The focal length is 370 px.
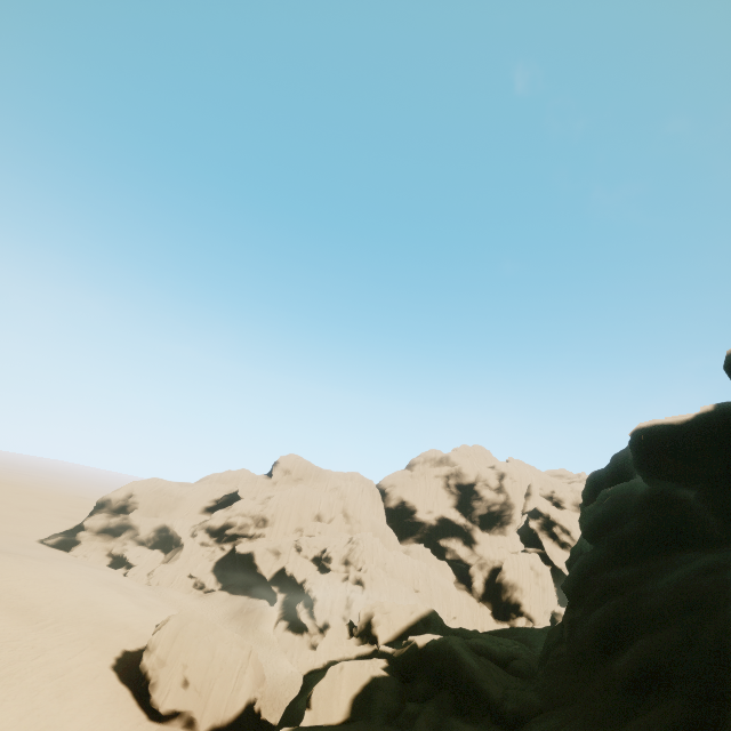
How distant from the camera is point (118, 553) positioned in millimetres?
67188

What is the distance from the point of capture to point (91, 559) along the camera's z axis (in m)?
65.9

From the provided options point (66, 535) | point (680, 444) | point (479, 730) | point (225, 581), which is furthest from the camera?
point (66, 535)

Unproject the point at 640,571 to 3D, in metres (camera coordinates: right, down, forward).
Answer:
(7.09, 5.32, 9.44)

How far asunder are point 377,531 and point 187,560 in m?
34.7

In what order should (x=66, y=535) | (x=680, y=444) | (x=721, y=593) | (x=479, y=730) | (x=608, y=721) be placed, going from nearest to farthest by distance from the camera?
(x=608, y=721), (x=721, y=593), (x=479, y=730), (x=680, y=444), (x=66, y=535)

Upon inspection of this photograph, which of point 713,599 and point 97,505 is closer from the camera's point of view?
point 713,599

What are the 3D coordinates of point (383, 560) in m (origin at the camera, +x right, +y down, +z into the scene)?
(2.88, 31.70, 59.50)

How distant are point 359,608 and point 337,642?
23.1 metres

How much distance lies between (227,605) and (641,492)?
57.2 meters

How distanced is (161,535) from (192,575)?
1441 centimetres

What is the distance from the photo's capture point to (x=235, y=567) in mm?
61938

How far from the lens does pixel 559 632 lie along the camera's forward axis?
11016mm

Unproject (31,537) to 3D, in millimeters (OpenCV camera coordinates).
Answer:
(-73011, 37566, 79875)

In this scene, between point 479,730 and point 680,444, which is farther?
point 680,444

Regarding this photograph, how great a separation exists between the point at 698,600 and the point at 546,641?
6240 millimetres

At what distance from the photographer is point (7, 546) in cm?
6438

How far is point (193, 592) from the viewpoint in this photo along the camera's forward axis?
2219 inches

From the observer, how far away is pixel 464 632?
1024 inches

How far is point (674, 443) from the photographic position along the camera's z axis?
1005 cm

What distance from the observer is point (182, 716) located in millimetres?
23969

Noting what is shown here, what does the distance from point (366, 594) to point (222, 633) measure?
20817 mm
